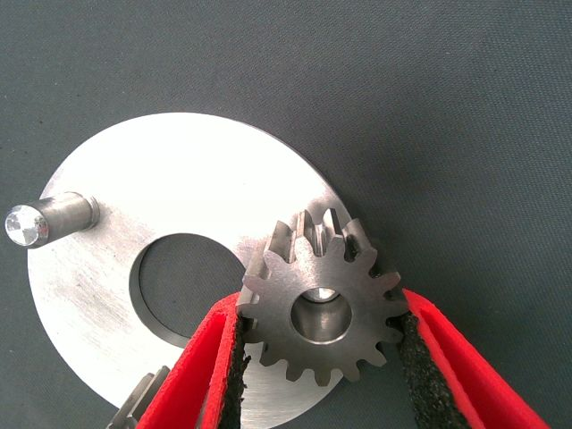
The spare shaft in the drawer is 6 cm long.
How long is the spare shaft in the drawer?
6 cm
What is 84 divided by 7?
12
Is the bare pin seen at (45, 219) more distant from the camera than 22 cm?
No.
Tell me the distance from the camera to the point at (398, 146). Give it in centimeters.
~11.8 cm.
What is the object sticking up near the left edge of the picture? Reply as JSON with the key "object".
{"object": "metal pin"}
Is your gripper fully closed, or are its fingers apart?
Your gripper is partly open, with its red fingers apart on either side of an object.
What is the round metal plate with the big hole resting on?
It is resting on a dark grey surface.
